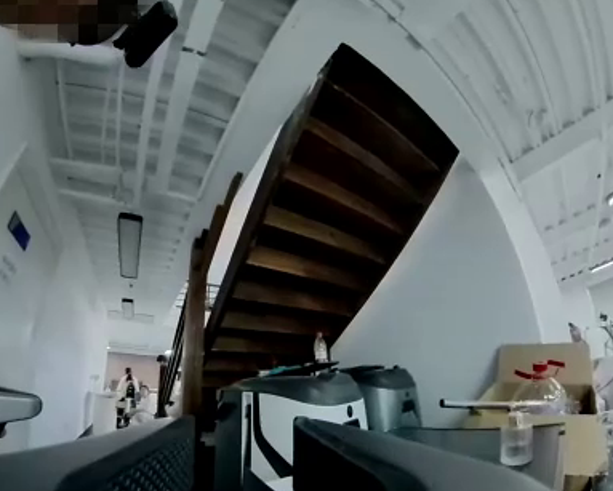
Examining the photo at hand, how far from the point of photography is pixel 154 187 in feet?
4.936

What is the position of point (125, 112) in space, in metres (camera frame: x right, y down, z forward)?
(-1.075, -0.932, 1.241)

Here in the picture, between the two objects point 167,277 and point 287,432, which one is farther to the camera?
point 167,277

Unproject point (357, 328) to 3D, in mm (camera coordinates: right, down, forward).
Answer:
(479, 721, 2119)

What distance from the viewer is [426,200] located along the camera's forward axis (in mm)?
1919

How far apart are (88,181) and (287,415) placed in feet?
7.315

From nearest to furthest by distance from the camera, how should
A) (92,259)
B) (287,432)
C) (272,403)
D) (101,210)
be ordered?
(287,432) → (272,403) → (101,210) → (92,259)

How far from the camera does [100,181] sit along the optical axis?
131.8cm

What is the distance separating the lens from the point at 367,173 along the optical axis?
1.608m

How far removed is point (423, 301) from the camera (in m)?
1.796

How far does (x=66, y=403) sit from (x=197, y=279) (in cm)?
222.7

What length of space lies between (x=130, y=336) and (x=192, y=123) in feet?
13.253

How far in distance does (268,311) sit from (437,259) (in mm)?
1356

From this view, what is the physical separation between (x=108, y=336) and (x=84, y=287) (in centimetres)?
171.1

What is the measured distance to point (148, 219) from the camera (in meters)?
2.097

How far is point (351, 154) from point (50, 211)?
6.665ft

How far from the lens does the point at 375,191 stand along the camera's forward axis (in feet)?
5.757

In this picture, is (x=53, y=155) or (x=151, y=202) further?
(x=151, y=202)

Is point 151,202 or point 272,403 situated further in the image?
point 151,202

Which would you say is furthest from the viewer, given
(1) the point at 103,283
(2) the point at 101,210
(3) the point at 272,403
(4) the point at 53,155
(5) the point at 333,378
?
(1) the point at 103,283

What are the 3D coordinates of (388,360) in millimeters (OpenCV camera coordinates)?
(694, 884, 1828)

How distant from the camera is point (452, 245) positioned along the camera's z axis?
1760 mm

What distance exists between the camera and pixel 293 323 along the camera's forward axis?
6.550 feet
